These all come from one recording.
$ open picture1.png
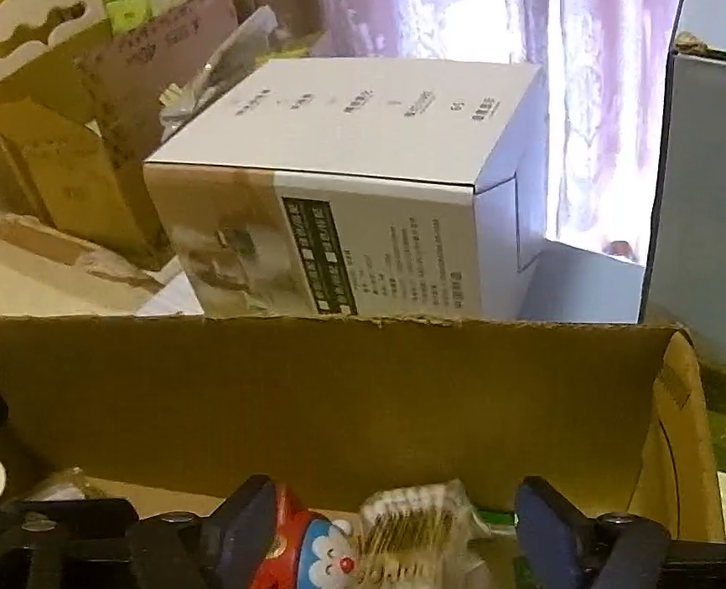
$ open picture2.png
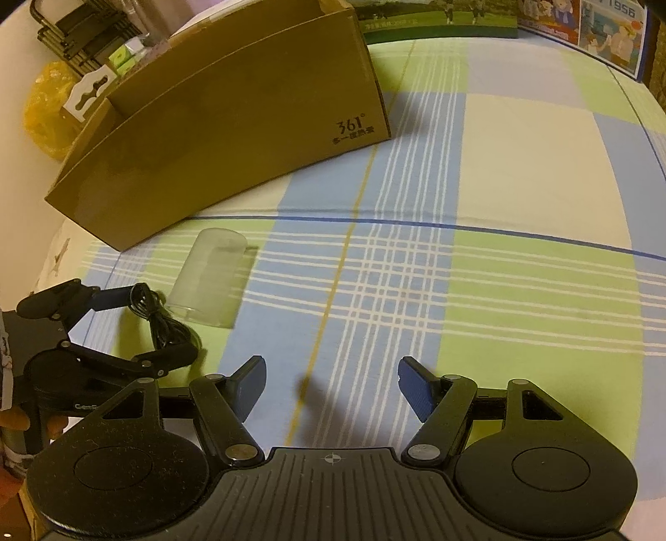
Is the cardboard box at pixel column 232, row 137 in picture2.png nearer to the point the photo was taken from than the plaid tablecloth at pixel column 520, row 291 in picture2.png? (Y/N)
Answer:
N.
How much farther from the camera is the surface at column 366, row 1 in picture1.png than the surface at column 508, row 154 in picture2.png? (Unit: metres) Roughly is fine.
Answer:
1.09
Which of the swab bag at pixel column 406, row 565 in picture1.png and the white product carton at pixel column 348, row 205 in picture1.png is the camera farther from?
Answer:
white product carton
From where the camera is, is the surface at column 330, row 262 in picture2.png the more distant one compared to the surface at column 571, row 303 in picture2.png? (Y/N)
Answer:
Y.
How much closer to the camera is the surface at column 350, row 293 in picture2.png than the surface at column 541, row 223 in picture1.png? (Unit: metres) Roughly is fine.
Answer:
0.15
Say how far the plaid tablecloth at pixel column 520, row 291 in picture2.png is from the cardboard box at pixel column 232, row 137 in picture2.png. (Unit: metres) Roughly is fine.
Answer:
0.23
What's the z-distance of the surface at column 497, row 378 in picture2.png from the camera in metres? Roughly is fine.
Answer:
0.15
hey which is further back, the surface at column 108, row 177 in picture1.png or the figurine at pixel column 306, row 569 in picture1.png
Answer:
surface at column 108, row 177 in picture1.png
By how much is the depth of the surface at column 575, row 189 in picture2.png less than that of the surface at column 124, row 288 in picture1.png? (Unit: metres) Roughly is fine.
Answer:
0.76
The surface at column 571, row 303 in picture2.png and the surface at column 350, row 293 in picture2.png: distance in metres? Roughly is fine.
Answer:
0.14
